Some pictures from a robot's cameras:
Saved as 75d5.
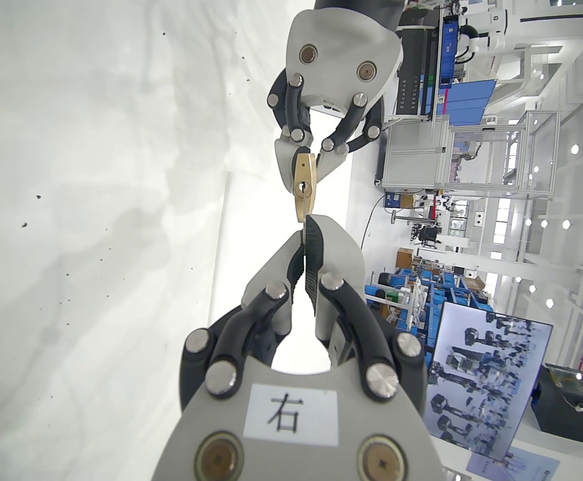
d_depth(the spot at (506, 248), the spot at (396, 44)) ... 4.90 m.
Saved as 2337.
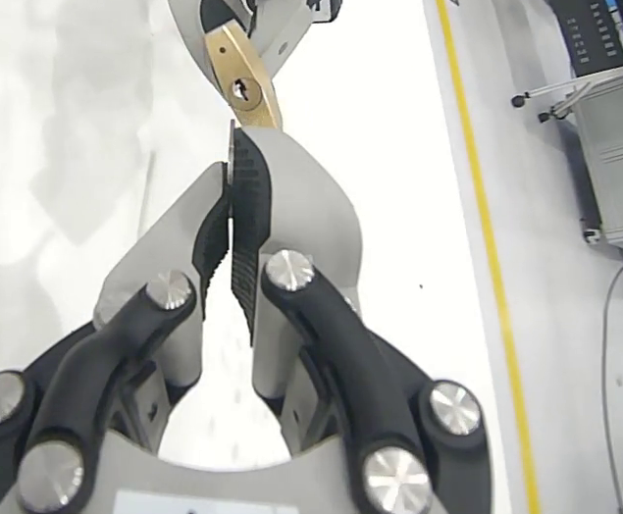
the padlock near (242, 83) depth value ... 0.16 m.
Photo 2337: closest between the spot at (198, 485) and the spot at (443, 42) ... The spot at (198, 485).
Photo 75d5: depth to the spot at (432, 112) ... 2.21 m.
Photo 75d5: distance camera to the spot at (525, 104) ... 6.61 m.
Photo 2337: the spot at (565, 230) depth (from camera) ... 2.61 m.
